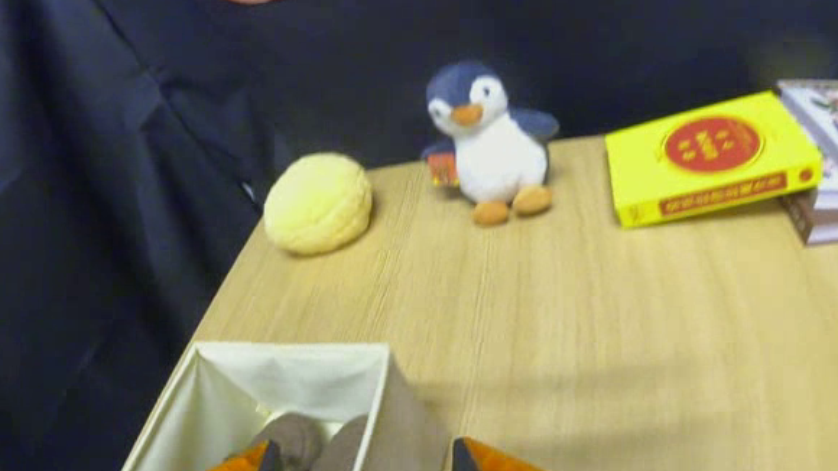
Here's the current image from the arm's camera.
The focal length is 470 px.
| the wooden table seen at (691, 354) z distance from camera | 35.7 centimeters |
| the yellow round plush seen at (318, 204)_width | 15.3 centimeters |
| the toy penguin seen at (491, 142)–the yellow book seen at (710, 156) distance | 27.4 centimeters |
